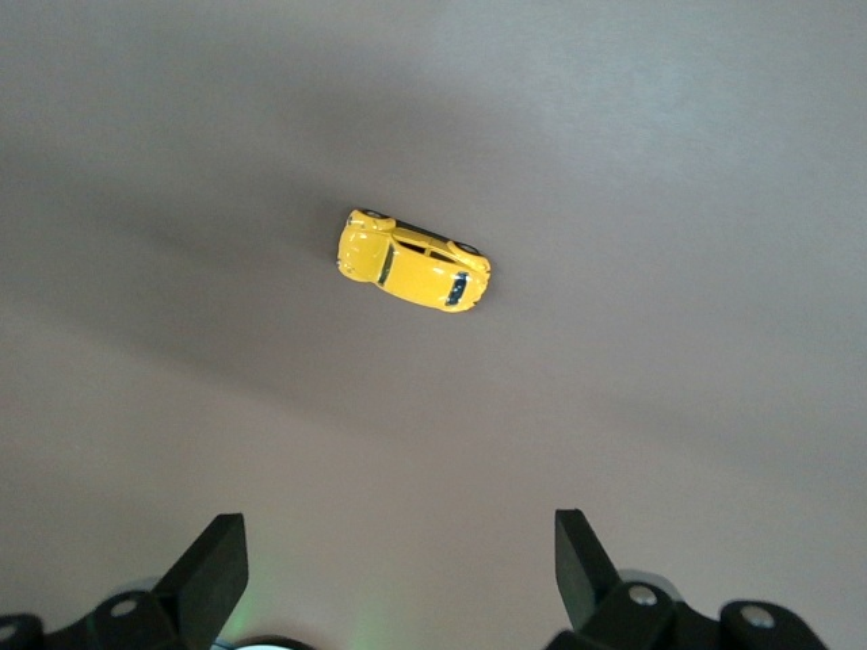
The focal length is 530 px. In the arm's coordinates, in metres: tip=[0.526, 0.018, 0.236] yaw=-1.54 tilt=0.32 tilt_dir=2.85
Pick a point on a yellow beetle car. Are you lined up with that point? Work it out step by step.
Yellow beetle car: pixel (428, 270)
Going straight down, the gripper lands at: (449, 294)
Offset right in the image ≈ -0.012 m
Offset up in the image ≈ 0.017 m
Image right, in the arm's axes = (cos(yaw), sin(yaw)) = (cos(-1.54), sin(-1.54)) = (0.031, -1.000)
Image up, in the arm's axes = (-sin(yaw), cos(yaw)) = (1.000, 0.031)
Move = offset right × image right + offset up × image up = -0.012 × (0.031, -1.000) + 0.017 × (1.000, 0.031) = (0.017, 0.013) m
Target = tip + move = (0.526, 0.018) + (0.017, 0.013) = (0.543, 0.031) m
Length of the move = √(0.017² + 0.013²) = 0.021 m
Lined up (within 0.02 m)? 0.021 ≥ 0.02, so no
